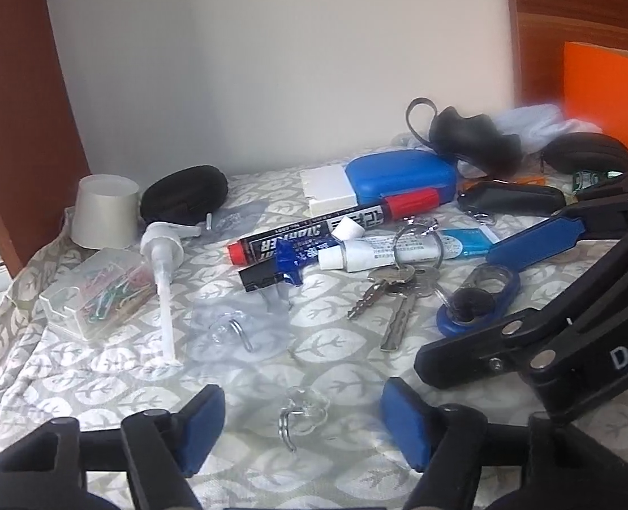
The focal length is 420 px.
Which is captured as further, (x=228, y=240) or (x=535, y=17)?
(x=535, y=17)

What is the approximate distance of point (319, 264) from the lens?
0.209 m

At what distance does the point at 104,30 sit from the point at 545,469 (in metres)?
0.429

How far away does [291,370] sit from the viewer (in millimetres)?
152

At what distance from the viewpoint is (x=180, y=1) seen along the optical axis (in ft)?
1.073

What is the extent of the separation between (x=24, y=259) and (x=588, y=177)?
1.132ft

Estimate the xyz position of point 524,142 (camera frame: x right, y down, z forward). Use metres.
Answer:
(0.140, -0.078, 0.251)

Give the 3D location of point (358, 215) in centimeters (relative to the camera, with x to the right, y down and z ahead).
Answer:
(2.4, -2.2, 23.0)

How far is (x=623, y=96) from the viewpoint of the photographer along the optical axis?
229mm

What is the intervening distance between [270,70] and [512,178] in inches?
9.58

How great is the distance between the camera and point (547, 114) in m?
0.258

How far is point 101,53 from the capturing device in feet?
1.076

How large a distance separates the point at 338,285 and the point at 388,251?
0.030 meters

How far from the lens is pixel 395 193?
24.4 cm

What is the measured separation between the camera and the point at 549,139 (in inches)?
10.07

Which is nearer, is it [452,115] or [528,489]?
[528,489]

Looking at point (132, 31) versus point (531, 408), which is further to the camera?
point (132, 31)
